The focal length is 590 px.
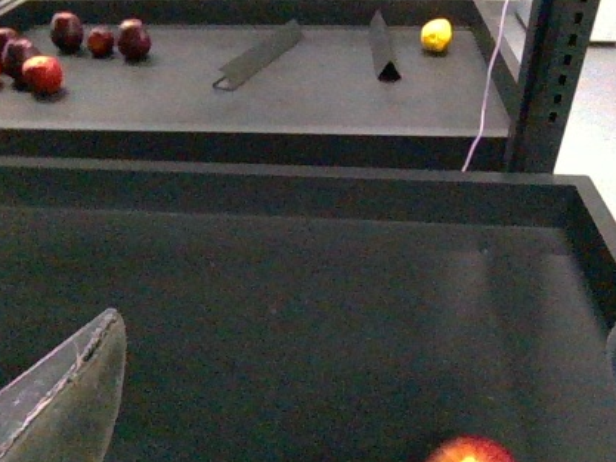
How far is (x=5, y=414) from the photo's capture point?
0.247 ft

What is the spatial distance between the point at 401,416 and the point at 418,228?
303 mm

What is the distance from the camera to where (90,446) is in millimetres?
89

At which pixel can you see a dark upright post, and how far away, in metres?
(569, 5), 0.638 metres

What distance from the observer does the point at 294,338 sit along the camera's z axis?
63.6 cm

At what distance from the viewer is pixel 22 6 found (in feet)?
4.869

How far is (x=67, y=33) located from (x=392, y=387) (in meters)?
1.178

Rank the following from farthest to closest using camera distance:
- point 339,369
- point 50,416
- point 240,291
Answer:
point 240,291 > point 339,369 > point 50,416

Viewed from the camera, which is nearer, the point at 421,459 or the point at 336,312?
the point at 421,459

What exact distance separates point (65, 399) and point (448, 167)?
0.840 meters

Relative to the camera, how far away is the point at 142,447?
53.3 centimetres

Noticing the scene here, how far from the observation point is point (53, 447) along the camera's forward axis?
0.255 ft

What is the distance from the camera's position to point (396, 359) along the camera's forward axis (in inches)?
24.10

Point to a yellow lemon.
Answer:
(436, 33)

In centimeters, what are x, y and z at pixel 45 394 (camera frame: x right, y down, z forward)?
(-3.4, 2.1, 7.8)

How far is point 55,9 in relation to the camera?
1519 millimetres

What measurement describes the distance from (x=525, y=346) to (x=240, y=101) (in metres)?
0.728

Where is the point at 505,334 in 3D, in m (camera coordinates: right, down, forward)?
(0.214, 0.111, 0.637)
